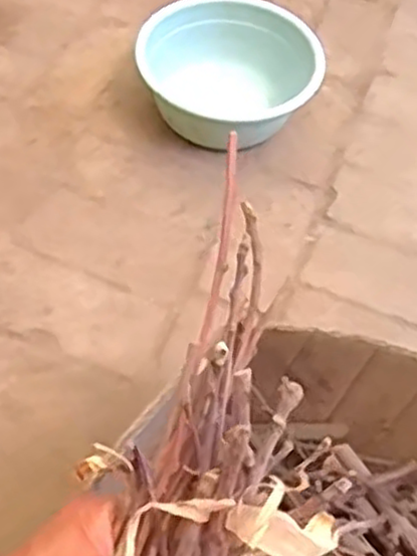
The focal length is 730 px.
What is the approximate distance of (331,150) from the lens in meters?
1.090

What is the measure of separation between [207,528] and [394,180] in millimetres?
851

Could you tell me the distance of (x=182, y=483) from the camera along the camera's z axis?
0.342 meters

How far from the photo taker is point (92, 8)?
3.884 feet

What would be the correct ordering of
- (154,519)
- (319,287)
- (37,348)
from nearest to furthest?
1. (154,519)
2. (37,348)
3. (319,287)

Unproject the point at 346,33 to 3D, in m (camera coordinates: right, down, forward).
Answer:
(0.239, -0.424, 1.241)

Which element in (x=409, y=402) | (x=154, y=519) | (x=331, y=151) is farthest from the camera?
(x=331, y=151)

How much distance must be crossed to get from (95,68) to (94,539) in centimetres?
92.5

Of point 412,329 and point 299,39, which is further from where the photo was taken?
point 299,39

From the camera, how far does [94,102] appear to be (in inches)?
43.42

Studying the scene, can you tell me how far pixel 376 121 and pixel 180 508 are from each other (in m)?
0.936

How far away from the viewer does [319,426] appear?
2.451 feet

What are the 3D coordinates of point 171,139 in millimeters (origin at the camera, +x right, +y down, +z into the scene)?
(-57, -212, 1096)

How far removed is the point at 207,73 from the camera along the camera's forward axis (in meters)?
1.136

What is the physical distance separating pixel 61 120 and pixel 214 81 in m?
0.256

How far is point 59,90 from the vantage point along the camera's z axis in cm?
109.5

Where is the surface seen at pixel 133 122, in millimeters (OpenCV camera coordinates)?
(-116, -241, 1103)

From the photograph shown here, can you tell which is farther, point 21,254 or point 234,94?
point 234,94

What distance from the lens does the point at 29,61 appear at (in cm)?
112.5

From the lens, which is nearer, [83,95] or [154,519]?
[154,519]

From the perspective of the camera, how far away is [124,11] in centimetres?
119.7

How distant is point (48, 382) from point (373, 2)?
2.984ft

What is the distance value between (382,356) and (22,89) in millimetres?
705
